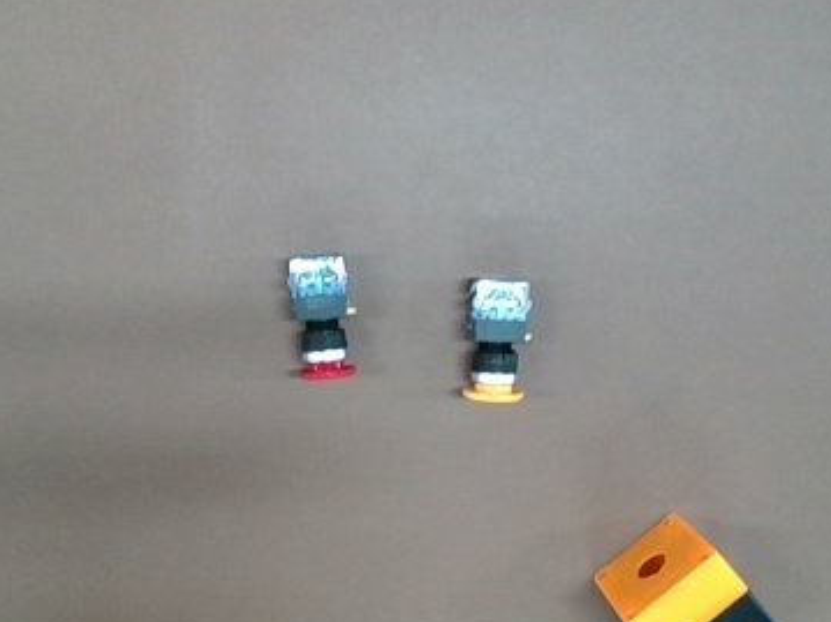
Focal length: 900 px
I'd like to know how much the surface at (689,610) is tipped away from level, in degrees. 8°
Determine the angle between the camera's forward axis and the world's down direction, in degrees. 8°
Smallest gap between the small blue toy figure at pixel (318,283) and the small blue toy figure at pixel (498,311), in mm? 68 millimeters
